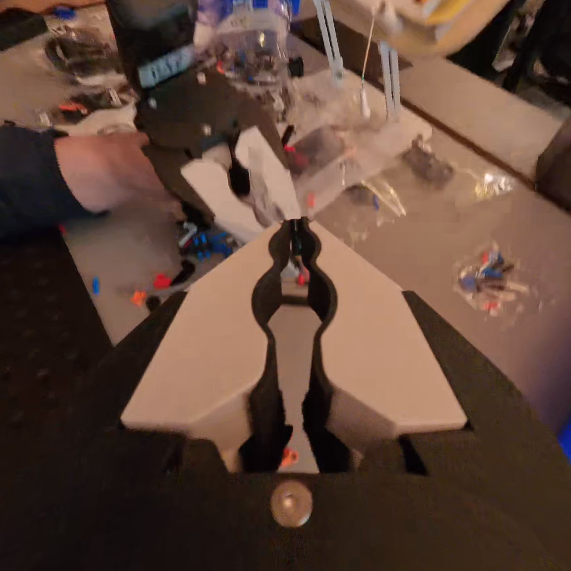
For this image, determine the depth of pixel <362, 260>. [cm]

About 10.6 centimeters

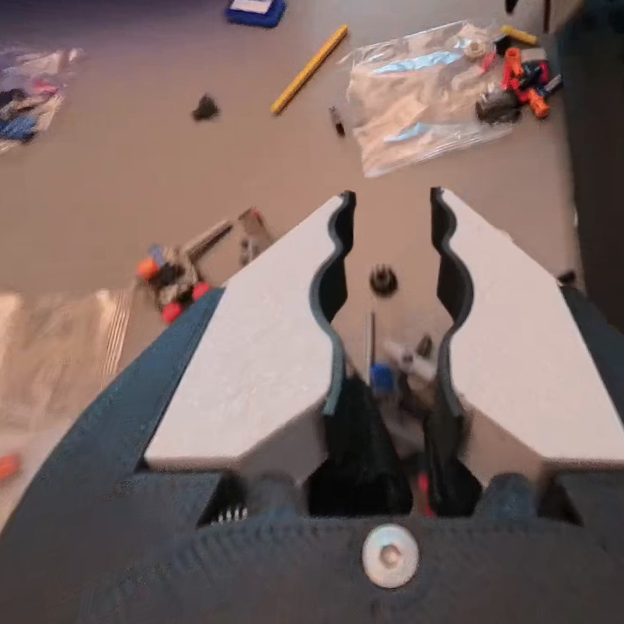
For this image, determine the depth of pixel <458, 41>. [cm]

About 23.0 centimeters

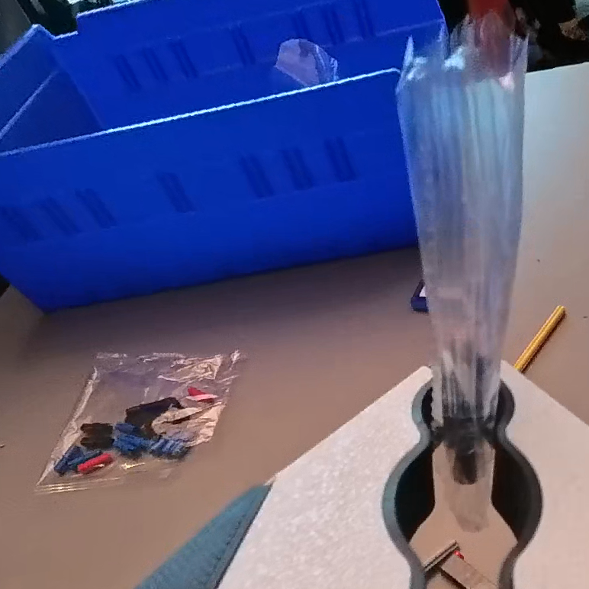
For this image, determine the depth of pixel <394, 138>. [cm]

About 33.3 centimeters

